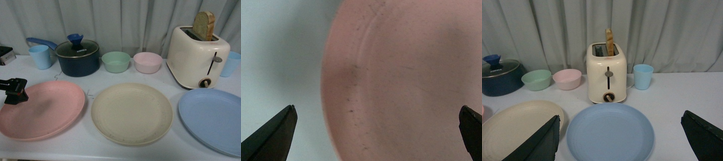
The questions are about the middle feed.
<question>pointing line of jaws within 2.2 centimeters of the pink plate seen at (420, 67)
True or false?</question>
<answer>false</answer>
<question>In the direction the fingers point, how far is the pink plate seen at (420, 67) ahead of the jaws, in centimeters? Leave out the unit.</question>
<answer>5.9</answer>
